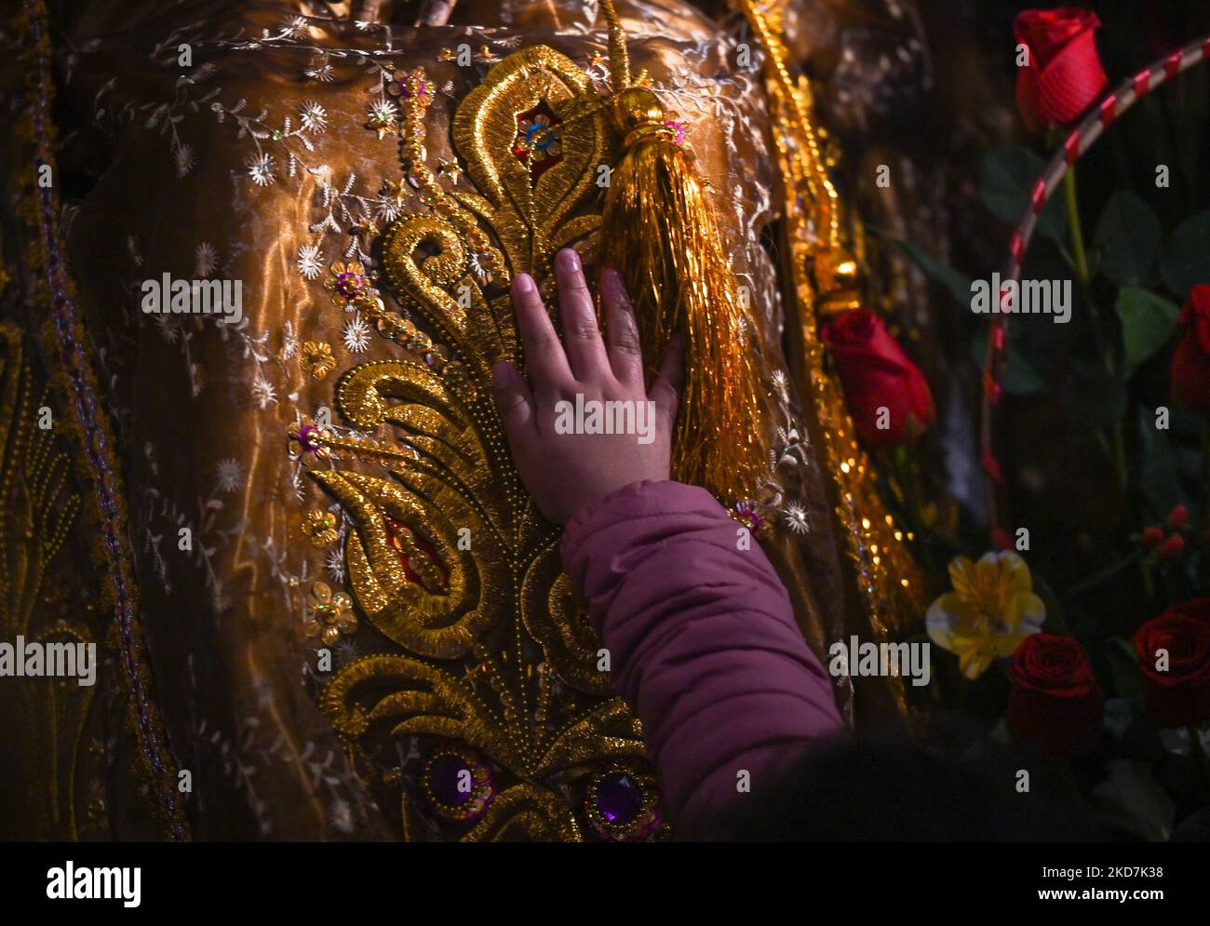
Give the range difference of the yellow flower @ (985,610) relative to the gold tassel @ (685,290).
13.2 cm.
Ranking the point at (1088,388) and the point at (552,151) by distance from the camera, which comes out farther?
The point at (1088,388).
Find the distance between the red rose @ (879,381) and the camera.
98.2 cm.
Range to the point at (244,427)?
82.3 cm.
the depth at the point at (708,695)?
77.0 cm.
